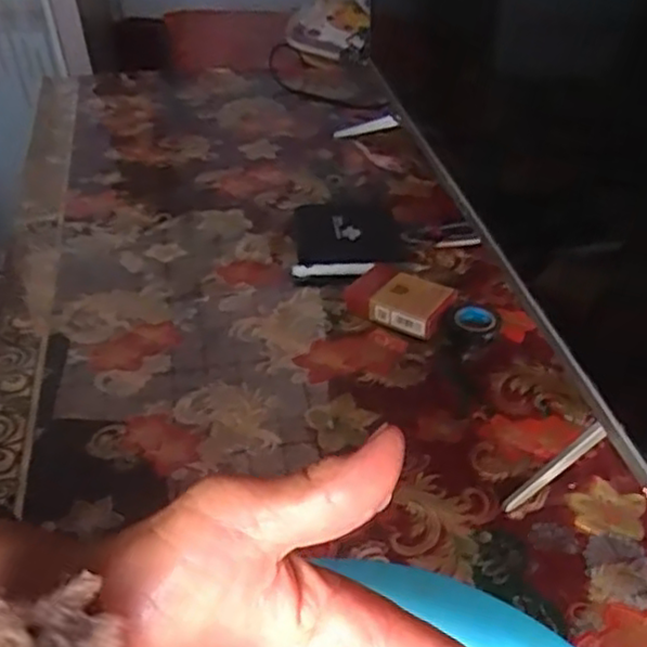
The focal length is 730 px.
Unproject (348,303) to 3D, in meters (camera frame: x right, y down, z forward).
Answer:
(0.026, -0.017, 0.687)

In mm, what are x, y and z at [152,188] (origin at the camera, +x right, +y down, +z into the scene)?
(-188, -151, 896)

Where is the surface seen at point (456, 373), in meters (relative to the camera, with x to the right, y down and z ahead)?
(0.116, 0.043, 0.614)

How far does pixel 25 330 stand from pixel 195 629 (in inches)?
19.55

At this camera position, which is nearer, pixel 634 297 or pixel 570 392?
pixel 570 392

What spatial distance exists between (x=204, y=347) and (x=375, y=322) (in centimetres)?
15.0

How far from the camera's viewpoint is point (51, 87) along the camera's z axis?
1135 mm

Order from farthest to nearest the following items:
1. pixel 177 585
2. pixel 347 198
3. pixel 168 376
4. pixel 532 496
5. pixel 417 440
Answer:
pixel 347 198
pixel 168 376
pixel 417 440
pixel 532 496
pixel 177 585

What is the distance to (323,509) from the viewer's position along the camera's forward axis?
9.04 inches

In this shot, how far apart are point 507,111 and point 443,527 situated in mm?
1013

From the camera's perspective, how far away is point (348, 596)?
243 millimetres

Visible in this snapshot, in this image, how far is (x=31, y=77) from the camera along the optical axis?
1.67 meters

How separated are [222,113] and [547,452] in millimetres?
721

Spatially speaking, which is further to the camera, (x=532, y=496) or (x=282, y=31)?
(x=282, y=31)

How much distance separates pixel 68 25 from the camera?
162.6 centimetres

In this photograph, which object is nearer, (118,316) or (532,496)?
(532,496)

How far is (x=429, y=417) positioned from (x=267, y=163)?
0.47 m

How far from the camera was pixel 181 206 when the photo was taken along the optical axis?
2.833 ft

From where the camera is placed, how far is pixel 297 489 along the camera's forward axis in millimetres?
233

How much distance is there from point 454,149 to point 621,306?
38.0 centimetres

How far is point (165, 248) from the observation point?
0.77 m

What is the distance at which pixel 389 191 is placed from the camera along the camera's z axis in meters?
0.89

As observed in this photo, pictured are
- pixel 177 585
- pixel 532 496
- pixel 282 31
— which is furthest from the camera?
pixel 282 31
